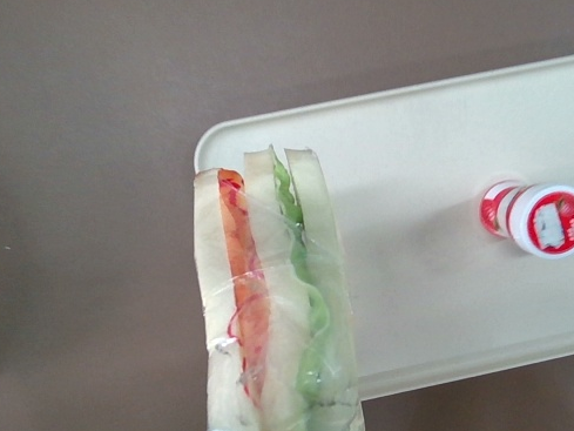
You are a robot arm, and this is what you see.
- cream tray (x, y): column 438, row 170
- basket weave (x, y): No basket weave in view.
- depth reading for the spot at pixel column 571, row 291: 397 mm.
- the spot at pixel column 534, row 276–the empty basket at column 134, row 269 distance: Empty basket not visible.
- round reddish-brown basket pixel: No round reddish-brown basket in this image.
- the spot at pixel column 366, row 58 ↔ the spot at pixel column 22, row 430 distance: 449 mm.
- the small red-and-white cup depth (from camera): 308 mm.
